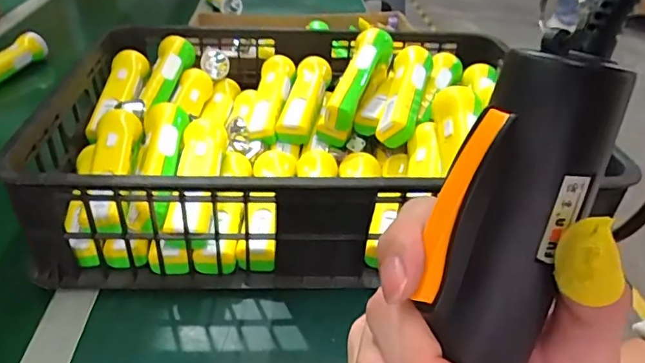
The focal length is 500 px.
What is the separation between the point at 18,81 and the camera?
37.08 inches

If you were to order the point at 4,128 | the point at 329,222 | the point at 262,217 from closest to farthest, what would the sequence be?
the point at 329,222
the point at 262,217
the point at 4,128

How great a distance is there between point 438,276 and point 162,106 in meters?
0.484

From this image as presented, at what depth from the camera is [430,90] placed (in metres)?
0.705

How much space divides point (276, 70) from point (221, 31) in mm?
109

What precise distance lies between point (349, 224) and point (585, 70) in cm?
33.0

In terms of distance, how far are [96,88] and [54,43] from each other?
0.984m

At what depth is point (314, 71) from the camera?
721mm

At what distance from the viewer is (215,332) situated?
1.499 ft

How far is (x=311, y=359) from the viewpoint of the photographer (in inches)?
17.33

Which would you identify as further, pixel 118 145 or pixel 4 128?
pixel 4 128

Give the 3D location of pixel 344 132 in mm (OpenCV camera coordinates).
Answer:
(28, -62, 635)

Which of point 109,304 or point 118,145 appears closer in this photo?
point 109,304

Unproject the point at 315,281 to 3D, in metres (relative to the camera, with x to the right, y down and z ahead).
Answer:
(-0.008, 0.101, 0.503)

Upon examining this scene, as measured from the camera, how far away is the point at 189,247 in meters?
0.477

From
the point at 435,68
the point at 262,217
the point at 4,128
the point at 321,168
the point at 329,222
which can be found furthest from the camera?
the point at 4,128

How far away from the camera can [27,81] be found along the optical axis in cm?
95.8

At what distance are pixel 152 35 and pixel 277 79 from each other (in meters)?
0.198

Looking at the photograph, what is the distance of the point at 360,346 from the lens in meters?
0.194

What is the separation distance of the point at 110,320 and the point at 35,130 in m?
0.209

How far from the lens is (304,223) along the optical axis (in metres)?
0.458

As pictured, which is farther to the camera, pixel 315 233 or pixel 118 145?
pixel 118 145

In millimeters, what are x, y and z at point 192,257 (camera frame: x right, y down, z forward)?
(-128, 74, 484)
